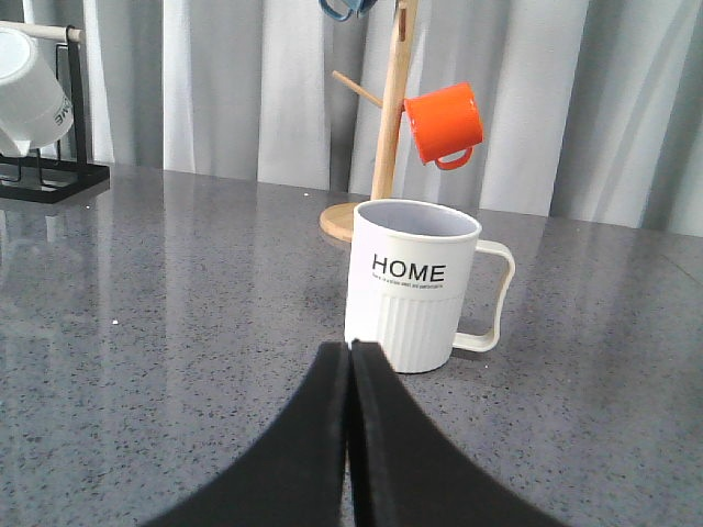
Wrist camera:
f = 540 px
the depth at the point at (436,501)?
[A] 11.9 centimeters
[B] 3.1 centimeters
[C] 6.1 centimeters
C
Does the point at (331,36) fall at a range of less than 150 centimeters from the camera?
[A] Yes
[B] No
A
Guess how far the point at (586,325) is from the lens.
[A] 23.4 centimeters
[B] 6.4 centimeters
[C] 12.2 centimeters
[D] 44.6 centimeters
D
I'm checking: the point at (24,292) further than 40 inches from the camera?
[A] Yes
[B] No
B
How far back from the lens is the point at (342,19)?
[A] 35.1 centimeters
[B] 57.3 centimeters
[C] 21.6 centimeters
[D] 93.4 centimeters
B
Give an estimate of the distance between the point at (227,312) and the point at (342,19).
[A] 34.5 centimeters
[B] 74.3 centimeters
A
